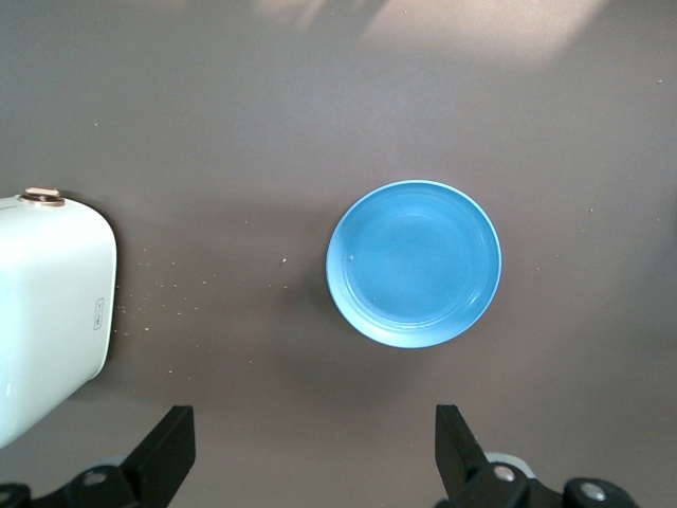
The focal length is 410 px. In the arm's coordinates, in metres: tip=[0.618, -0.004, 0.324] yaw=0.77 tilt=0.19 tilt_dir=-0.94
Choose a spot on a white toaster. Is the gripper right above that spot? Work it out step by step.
White toaster: pixel (57, 243)
Spot straight below the gripper: (339, 237)
Offset right in the picture ≈ -0.264 m
Offset up in the picture ≈ 0.019 m
Picture right, in the arm's axes = (cos(yaw), sin(yaw)) = (cos(0.77), sin(0.77)) = (0.718, 0.696)
Picture up, in the arm's axes = (-sin(yaw), cos(yaw)) = (-0.696, 0.718)
Move = offset right × picture right + offset up × picture up = -0.264 × (0.718, 0.696) + 0.019 × (-0.696, 0.718) = (-0.203, -0.170) m
Target = tip + move = (0.618, -0.004) + (-0.203, -0.170) = (0.415, -0.174) m
Length of the move = √((-0.203)² + (-0.170)²) = 0.265 m
Lined up (within 0.02 m)? 0.265 ≥ 0.02, so no
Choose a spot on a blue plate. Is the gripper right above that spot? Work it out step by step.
Blue plate: pixel (415, 251)
Spot straight below the gripper: (339, 237)
Offset right in the picture ≈ 0.087 m
Offset up in the picture ≈ -0.021 m
Picture right, in the arm's axes = (cos(yaw), sin(yaw)) = (cos(0.77), sin(0.77)) = (0.718, 0.696)
Picture up, in the arm's axes = (-sin(yaw), cos(yaw)) = (-0.696, 0.718)
Move = offset right × picture right + offset up × picture up = 0.087 × (0.718, 0.696) + (-0.021) × (-0.696, 0.718) = (0.077, 0.045) m
Target = tip + move = (0.618, -0.004) + (0.077, 0.045) = (0.695, 0.041) m
Length of the move = √(0.077² + 0.045²) = 0.089 m
Lined up (within 0.02 m)? 0.089 ≥ 0.02, so no
